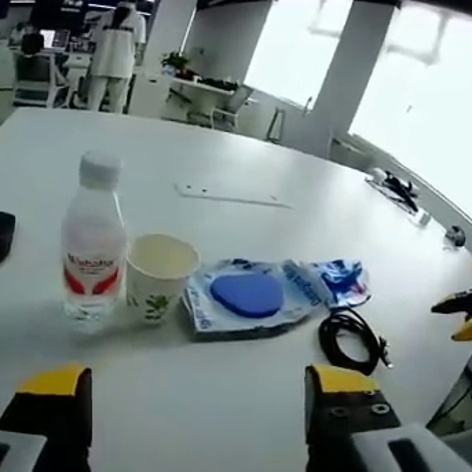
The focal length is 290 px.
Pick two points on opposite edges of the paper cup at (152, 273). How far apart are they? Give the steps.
Real span: about 8.3 cm
Edges: (134, 306), (173, 237)
Span in pixels = sqrt((173 - 134)^2 + (306 - 237)^2) = 79 px
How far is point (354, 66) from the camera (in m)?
2.472
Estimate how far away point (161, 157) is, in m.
0.717
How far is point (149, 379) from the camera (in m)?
0.252
